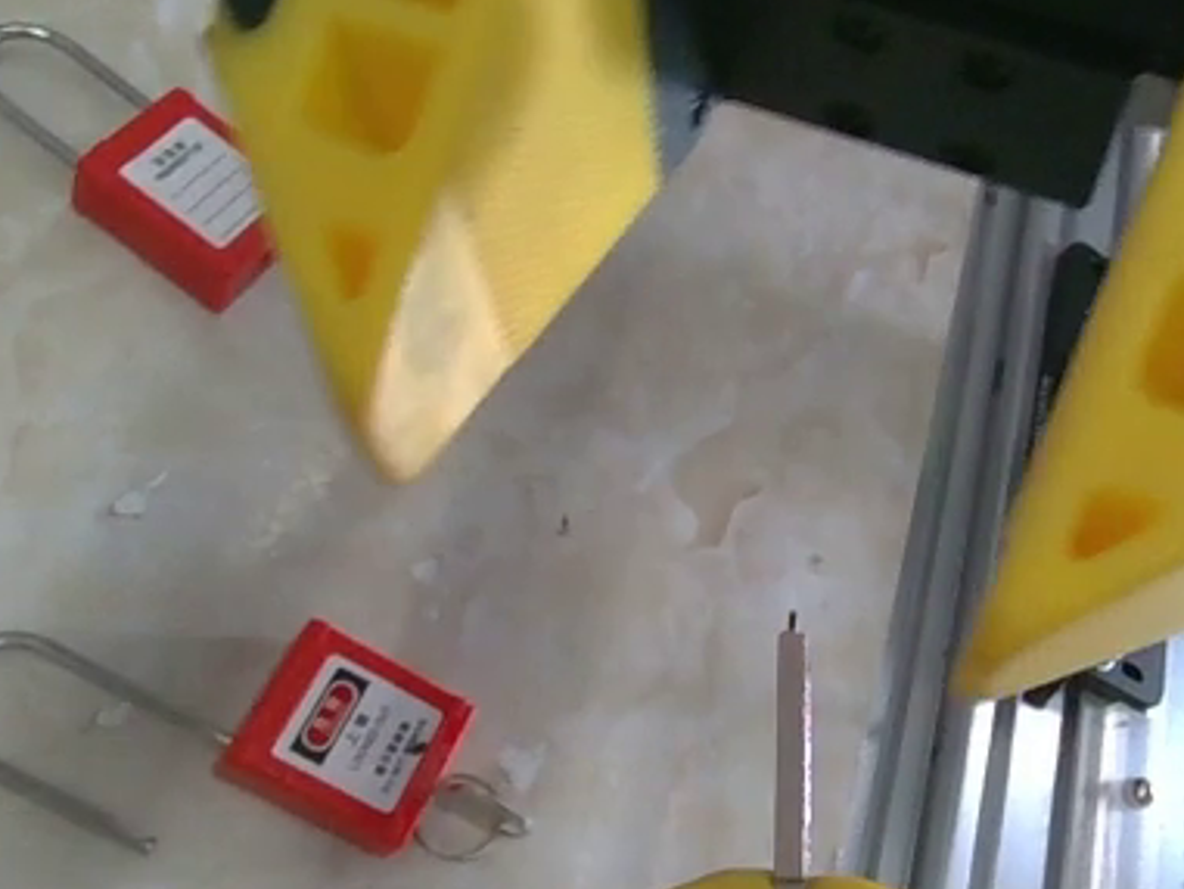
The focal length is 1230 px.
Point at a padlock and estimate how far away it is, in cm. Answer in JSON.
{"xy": [166, 188], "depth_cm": 30.6}
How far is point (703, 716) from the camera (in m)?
0.355
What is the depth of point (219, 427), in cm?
31.2
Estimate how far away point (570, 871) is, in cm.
31.8
